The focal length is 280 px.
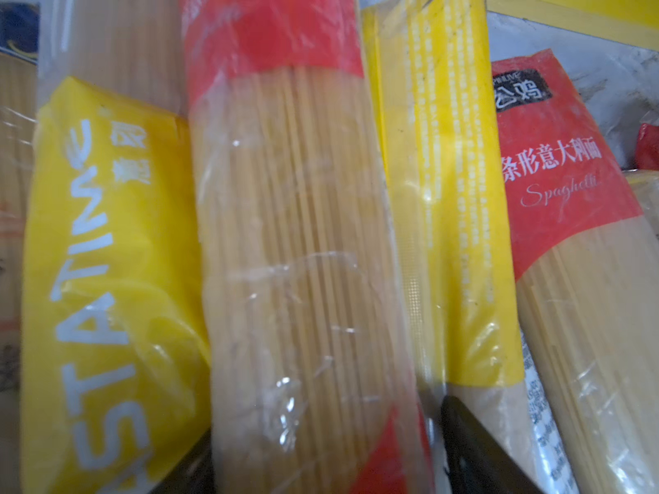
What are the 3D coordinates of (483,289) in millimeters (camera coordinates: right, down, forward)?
(49, 13, 84)

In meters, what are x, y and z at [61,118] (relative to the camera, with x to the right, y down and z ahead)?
(-0.081, -0.037, 0.093)

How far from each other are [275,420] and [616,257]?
0.485 ft

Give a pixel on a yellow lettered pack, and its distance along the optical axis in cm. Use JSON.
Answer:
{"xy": [100, 278], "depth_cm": 8.3}

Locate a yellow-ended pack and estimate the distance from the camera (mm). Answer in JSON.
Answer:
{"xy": [442, 215], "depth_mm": 89}

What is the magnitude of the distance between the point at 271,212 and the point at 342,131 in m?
0.028

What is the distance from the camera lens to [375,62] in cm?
9.7

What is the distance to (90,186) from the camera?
0.292 feet

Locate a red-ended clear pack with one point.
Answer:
(302, 256)

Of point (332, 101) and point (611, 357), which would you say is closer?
point (332, 101)

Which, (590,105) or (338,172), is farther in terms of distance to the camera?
(590,105)

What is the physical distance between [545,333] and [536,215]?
4.9 cm

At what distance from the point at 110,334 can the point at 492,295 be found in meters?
0.113

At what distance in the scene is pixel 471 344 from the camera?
8.3 cm

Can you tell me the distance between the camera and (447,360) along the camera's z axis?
0.085 m

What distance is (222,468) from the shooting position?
6.6 centimetres

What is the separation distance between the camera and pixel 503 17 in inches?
7.80

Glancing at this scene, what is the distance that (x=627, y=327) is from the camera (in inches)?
4.08

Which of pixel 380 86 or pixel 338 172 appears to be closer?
pixel 338 172

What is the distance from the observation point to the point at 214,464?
6.5 cm
